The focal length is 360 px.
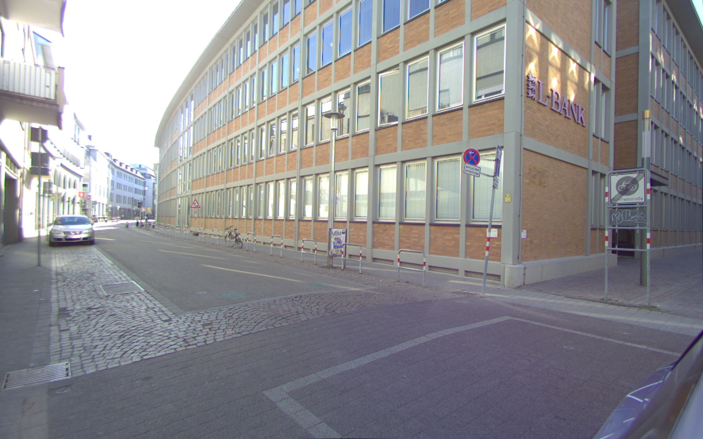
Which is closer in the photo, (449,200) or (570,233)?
(449,200)

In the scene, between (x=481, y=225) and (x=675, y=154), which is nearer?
(x=481, y=225)

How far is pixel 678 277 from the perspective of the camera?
10779 mm

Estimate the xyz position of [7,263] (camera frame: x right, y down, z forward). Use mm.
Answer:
(-9667, 1311, 10358)

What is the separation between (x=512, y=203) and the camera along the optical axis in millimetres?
9062

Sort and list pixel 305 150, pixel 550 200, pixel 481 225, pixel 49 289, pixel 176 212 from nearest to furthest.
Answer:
pixel 49 289 → pixel 481 225 → pixel 550 200 → pixel 305 150 → pixel 176 212

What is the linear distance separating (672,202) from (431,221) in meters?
18.3

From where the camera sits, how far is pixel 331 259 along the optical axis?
11.9 metres

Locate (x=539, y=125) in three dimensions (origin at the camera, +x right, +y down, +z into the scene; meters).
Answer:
(5.26, -2.35, 9.92)

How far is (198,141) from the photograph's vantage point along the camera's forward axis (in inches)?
1251

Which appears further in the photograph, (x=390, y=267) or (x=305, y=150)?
(x=305, y=150)

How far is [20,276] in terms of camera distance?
28.1 ft

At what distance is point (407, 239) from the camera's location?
464 inches

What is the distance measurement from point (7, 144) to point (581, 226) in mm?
19290

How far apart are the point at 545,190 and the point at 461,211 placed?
2.42 meters

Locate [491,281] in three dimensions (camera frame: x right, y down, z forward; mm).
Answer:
(3712, 1631, 9321)

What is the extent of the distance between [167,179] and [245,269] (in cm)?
4287

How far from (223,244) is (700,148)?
33050 millimetres

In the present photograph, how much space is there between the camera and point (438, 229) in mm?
10870

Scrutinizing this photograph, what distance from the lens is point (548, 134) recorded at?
406 inches

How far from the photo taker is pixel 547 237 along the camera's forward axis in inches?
408

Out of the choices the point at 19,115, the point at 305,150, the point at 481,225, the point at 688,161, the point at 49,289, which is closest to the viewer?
the point at 49,289

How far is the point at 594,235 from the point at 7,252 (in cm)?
2117
